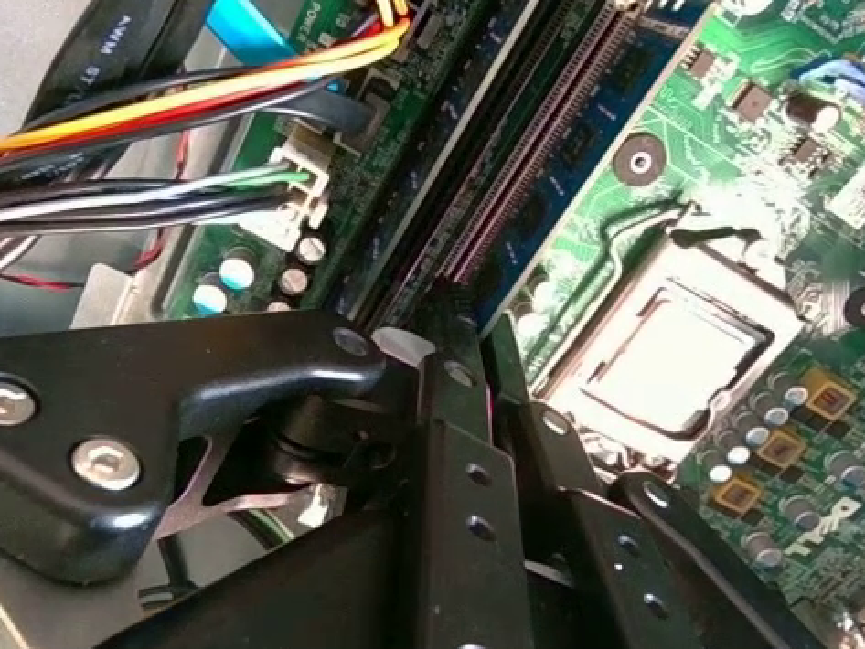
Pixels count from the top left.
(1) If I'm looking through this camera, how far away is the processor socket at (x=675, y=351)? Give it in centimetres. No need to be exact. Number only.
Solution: 18
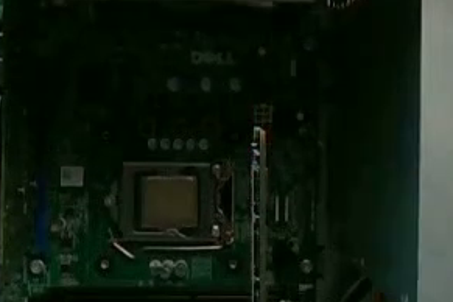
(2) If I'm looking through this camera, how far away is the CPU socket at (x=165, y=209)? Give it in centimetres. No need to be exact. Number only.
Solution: 36
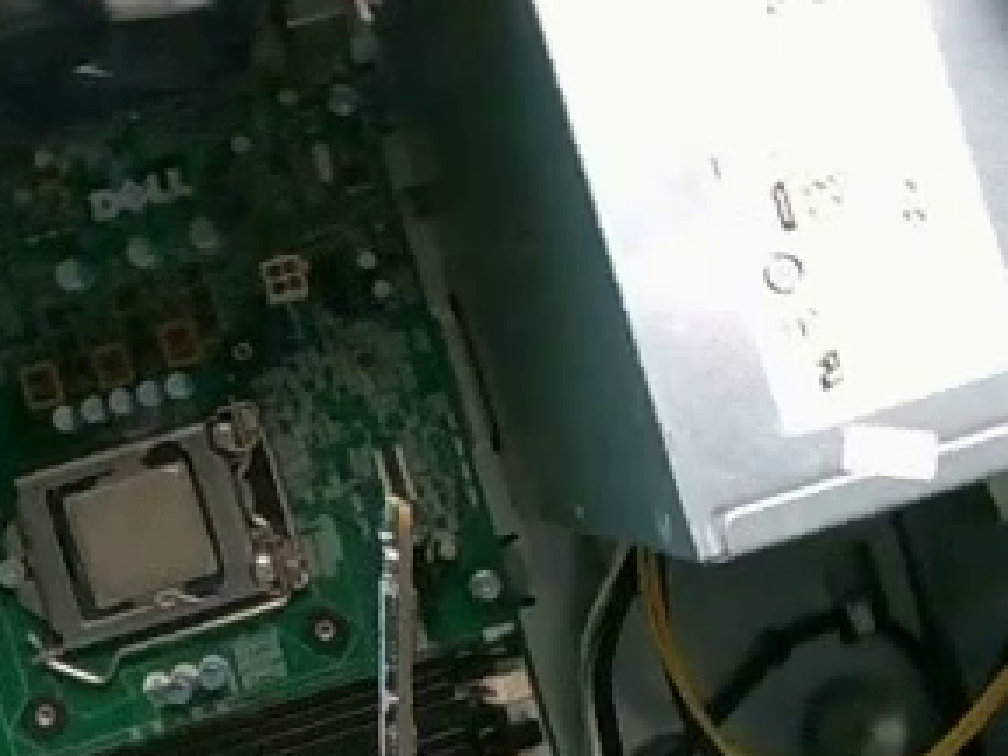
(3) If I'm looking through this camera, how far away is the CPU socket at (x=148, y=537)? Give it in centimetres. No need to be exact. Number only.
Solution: 35
